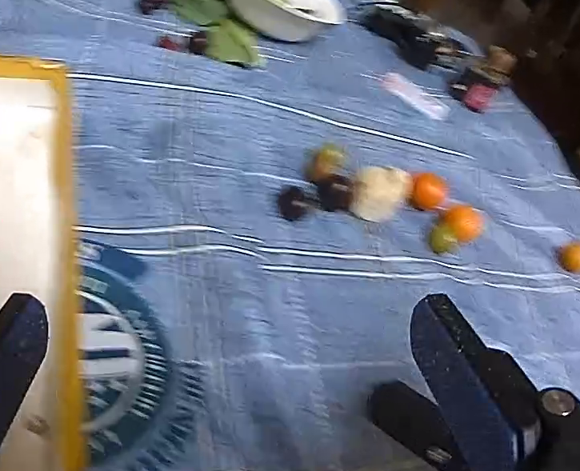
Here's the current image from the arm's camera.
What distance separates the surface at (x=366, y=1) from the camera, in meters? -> Around 0.730 m.
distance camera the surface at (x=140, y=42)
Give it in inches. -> The depth is 16.6 in.
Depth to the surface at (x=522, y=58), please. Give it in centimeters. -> Its depth is about 321.2 cm.
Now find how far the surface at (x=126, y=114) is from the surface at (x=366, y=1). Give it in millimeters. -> The distance is about 538 mm.
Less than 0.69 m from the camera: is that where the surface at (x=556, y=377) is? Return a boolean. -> true
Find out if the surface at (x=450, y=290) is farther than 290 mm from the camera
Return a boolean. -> true
